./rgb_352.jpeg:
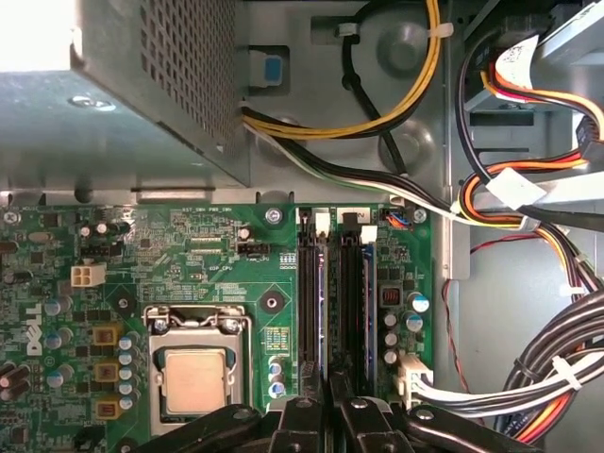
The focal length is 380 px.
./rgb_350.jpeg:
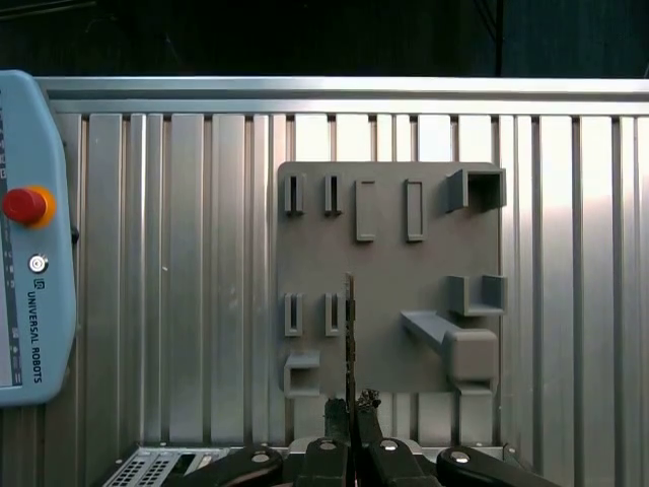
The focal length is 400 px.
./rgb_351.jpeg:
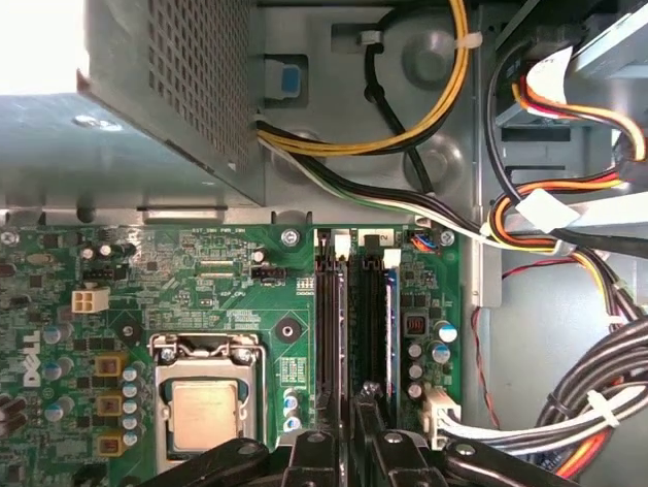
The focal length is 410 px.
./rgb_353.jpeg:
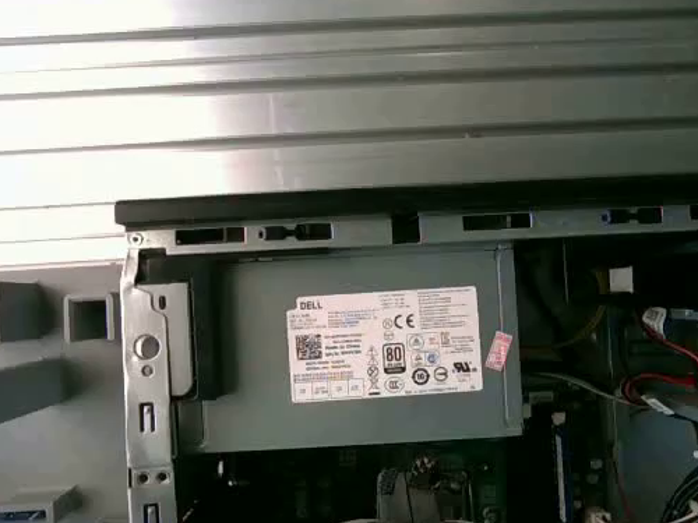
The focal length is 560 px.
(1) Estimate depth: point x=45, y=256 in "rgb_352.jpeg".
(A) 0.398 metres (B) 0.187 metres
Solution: (B)
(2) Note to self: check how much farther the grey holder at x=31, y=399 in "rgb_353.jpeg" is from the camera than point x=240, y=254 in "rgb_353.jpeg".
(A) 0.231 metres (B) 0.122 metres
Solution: (B)
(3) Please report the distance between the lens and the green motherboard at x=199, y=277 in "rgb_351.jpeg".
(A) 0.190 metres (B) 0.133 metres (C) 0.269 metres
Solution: (A)
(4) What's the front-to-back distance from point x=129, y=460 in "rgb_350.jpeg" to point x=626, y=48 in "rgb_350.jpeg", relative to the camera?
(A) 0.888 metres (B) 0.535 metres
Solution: (A)
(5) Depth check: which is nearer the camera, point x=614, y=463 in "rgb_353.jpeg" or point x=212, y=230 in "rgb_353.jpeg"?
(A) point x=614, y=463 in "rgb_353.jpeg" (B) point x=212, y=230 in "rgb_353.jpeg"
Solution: (B)
